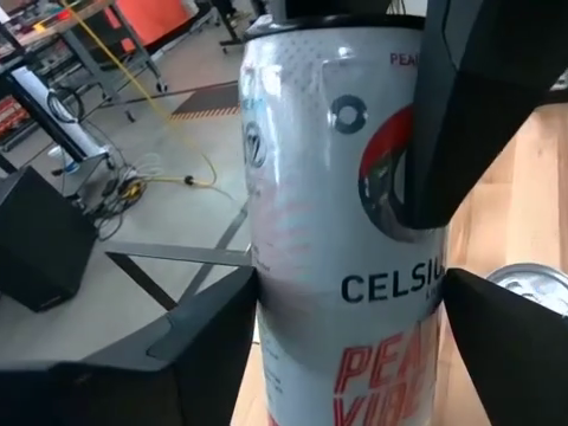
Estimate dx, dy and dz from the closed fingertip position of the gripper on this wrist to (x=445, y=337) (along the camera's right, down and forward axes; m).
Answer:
(0.121, 0.089, 0.214)

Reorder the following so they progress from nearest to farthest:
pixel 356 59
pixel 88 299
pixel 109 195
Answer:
pixel 356 59, pixel 88 299, pixel 109 195

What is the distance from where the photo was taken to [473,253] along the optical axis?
0.367m

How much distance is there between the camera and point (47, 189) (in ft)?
7.821

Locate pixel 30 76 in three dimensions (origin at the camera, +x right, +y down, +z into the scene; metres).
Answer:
(-1.876, -1.015, 3.004)

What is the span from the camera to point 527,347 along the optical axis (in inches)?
2.64

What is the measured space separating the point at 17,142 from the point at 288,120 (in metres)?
4.935

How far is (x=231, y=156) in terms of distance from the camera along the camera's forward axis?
267.0cm

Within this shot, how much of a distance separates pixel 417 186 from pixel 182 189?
2.636 meters

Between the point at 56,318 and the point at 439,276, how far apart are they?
244.2 centimetres

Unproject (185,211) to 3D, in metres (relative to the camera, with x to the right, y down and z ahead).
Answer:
(-0.597, -0.010, 2.402)

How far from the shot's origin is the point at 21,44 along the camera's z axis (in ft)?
9.276

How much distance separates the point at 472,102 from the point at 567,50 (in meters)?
0.020

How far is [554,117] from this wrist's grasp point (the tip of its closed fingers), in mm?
490

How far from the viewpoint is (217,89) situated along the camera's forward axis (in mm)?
3730

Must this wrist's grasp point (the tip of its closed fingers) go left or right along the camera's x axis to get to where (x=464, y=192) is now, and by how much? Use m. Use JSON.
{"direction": "right", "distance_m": 0.019}

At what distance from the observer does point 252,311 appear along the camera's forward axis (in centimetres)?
9.9

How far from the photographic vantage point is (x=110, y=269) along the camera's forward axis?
7.418 feet

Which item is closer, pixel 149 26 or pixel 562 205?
pixel 562 205

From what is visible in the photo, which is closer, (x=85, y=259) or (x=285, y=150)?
(x=285, y=150)

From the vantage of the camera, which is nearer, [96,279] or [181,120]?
[96,279]

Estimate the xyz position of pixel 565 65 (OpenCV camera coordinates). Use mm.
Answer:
(53, -28, 67)

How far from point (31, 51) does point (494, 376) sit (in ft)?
11.763

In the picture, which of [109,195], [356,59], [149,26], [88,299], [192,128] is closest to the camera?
[356,59]

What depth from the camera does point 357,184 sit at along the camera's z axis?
81mm

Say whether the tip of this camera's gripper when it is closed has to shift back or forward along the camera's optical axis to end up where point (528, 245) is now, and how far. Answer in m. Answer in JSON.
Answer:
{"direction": "forward", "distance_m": 0.239}

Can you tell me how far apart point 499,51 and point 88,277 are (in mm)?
2549
